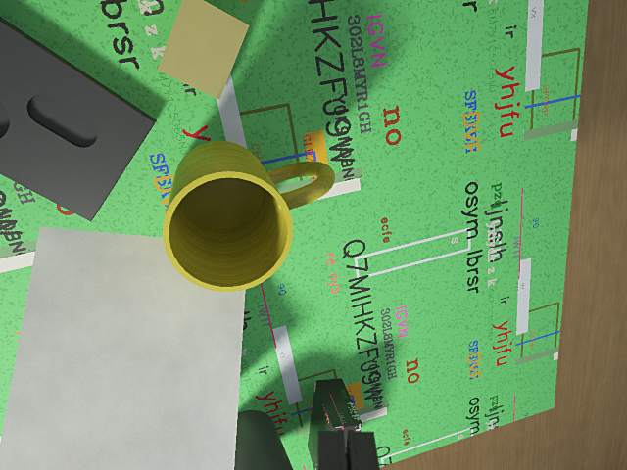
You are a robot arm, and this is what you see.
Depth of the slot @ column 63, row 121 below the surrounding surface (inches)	0.2 in
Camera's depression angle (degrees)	65°
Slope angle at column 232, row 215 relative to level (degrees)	0°
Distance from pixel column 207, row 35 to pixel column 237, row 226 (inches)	5.0 in
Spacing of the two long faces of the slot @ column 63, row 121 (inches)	0.7 in
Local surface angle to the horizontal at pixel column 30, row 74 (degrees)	0°
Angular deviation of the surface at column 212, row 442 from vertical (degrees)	56°
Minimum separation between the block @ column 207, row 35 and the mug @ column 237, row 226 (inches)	1.1 in
